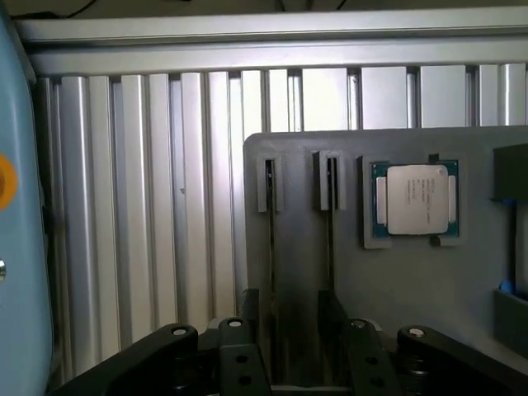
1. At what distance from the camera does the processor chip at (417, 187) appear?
roughly 19.5 centimeters
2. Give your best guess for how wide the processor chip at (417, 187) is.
roughly 3.9 centimeters
